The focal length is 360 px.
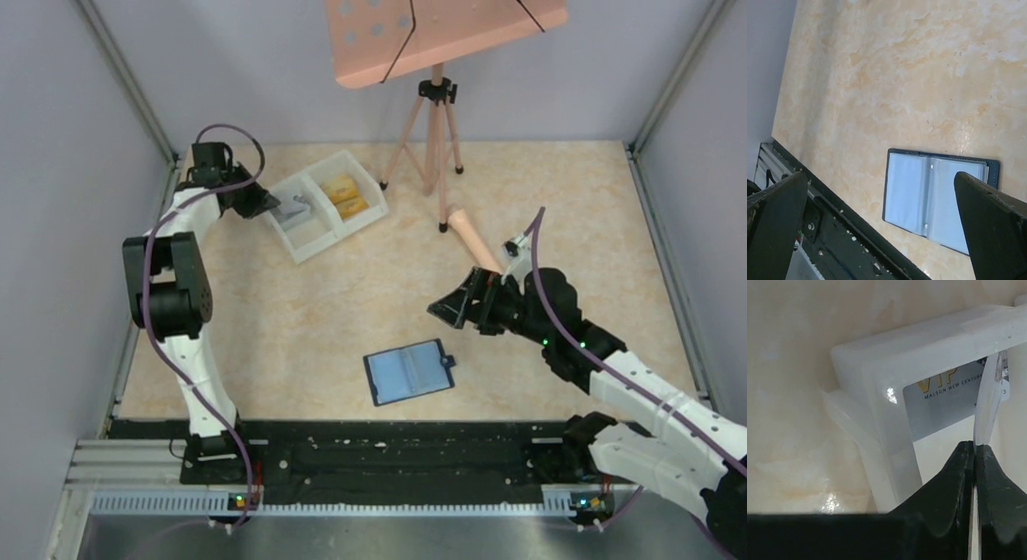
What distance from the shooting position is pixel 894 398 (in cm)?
11.9

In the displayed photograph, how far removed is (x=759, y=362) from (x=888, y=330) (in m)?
0.063

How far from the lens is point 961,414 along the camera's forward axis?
201 millimetres

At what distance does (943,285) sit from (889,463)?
119 mm

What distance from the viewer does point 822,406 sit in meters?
0.194

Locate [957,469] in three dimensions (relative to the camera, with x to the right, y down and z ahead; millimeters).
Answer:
(21, 15, 108)

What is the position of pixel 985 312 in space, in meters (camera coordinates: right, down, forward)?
(0.056, -0.062, 0.198)

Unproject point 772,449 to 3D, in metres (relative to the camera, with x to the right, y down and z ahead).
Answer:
(-0.053, 0.014, 0.191)

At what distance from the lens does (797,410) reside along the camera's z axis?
190 mm

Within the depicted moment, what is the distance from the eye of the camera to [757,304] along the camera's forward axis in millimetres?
167

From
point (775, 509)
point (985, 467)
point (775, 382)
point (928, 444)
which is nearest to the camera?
point (985, 467)

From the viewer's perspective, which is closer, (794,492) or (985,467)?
(985,467)

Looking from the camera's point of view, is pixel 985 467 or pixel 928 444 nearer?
pixel 985 467

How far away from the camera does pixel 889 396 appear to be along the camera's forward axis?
0.118 metres

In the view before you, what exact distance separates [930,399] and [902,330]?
40 mm

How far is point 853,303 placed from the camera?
7.19 inches

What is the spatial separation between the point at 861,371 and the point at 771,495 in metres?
0.111

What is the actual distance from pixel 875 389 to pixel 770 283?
0.273ft

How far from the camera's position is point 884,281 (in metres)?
0.185

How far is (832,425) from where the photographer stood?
0.653 ft

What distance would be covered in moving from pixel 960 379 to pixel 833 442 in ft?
0.248

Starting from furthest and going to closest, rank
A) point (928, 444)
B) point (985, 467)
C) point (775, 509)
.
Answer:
1. point (928, 444)
2. point (775, 509)
3. point (985, 467)

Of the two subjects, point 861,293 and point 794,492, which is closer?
point 861,293
